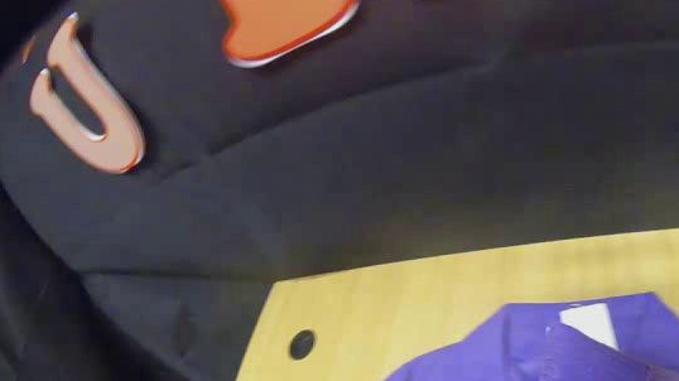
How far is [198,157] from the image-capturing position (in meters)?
0.443

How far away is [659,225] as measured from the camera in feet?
1.198

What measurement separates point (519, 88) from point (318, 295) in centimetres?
48.3

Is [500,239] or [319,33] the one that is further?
[500,239]

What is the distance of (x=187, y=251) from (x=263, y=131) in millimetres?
334

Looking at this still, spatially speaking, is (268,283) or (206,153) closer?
(206,153)

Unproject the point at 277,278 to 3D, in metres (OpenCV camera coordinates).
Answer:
(-0.112, 0.158, 0.683)

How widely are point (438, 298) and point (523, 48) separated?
1.214 feet

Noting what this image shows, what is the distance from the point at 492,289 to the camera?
0.457 meters

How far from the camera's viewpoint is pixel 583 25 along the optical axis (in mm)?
217

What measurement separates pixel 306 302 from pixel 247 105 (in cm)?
40.6

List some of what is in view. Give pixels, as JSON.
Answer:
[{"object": "white tag", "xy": [590, 323]}]

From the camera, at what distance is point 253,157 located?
42.5 centimetres

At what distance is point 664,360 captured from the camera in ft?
0.813

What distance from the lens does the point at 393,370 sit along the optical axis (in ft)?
1.440

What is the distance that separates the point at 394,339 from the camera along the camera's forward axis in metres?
0.479

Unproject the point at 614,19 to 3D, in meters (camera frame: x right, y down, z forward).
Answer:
(0.152, -0.144, 0.204)

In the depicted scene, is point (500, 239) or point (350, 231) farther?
point (350, 231)
